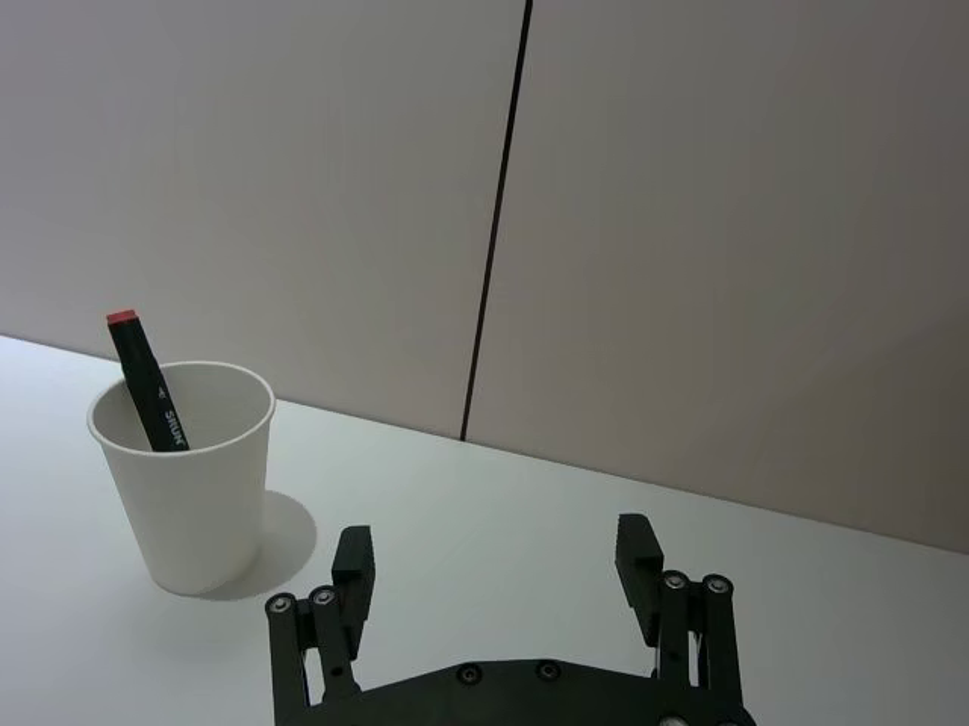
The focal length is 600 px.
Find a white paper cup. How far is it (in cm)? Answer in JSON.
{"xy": [190, 484], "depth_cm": 28.9}
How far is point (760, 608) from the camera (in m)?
0.41
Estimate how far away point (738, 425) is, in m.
0.45
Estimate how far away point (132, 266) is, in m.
0.49
